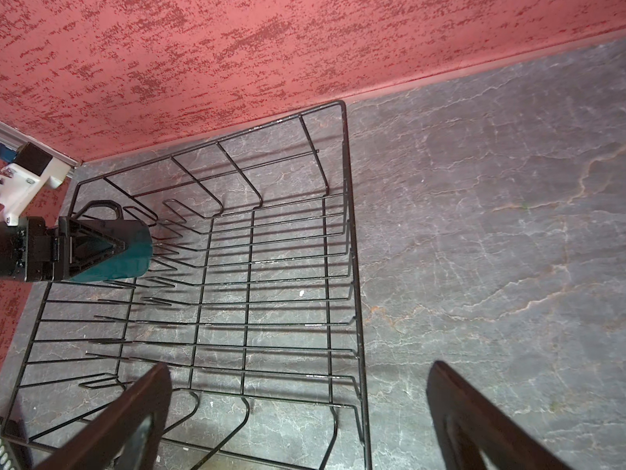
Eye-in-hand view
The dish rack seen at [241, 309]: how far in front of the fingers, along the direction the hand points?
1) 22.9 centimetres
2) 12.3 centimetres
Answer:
1
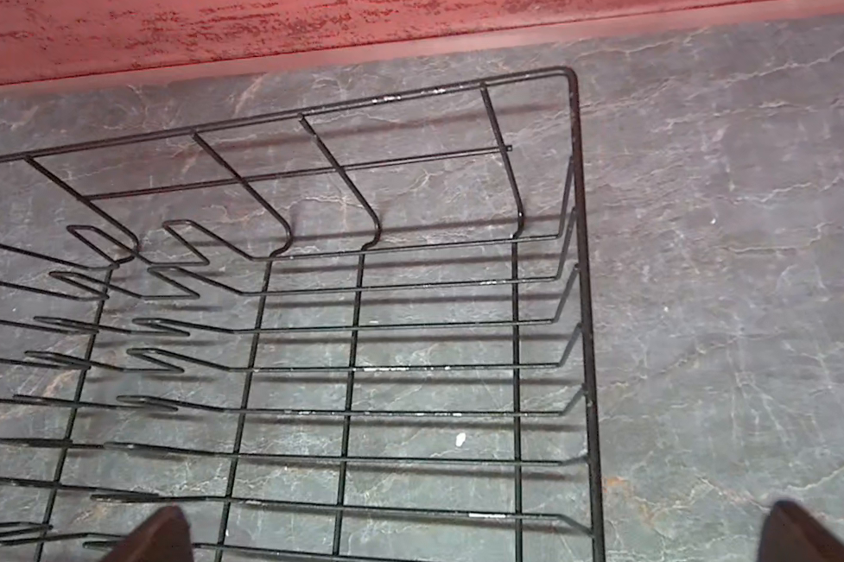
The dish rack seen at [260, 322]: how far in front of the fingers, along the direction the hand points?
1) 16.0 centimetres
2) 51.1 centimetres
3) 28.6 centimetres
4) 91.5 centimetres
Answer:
3
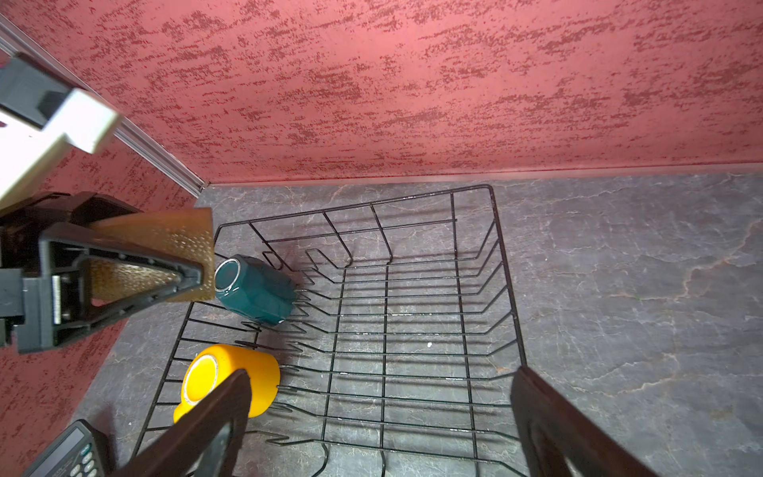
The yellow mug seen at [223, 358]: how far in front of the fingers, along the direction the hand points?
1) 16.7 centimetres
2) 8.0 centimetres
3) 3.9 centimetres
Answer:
1
